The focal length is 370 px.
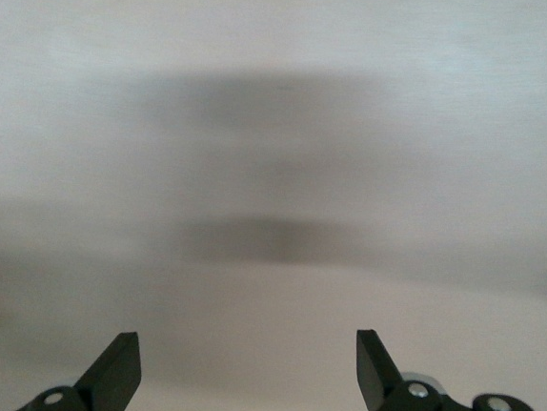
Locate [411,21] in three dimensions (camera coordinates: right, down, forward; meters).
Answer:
(0.077, -0.103, 0.203)

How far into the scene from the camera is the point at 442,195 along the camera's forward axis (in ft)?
0.750

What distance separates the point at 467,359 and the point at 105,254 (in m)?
0.283

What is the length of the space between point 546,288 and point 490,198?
0.071 m

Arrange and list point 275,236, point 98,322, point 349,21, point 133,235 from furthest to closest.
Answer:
point 98,322, point 133,235, point 275,236, point 349,21

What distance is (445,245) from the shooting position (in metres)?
0.238

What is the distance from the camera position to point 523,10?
0.192 meters

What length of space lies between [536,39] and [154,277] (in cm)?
29.3

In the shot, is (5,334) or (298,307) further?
(5,334)

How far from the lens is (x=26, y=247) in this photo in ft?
1.016

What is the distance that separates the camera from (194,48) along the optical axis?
9.13 inches

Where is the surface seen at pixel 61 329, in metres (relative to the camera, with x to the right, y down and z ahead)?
(-0.191, 0.111, 0.329)

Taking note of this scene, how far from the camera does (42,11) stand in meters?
0.245

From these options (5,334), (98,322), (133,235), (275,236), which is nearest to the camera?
(275,236)

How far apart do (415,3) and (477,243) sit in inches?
5.85

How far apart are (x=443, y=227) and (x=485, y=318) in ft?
0.236

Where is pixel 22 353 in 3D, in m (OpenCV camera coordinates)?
(-0.239, 0.141, 0.349)

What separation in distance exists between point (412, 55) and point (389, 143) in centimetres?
5.1

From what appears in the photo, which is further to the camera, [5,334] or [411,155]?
[5,334]

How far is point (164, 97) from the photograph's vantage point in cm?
24.6

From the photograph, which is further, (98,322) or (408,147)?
(98,322)

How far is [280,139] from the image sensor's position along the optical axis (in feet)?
0.783

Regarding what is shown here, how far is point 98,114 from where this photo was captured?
25.9cm
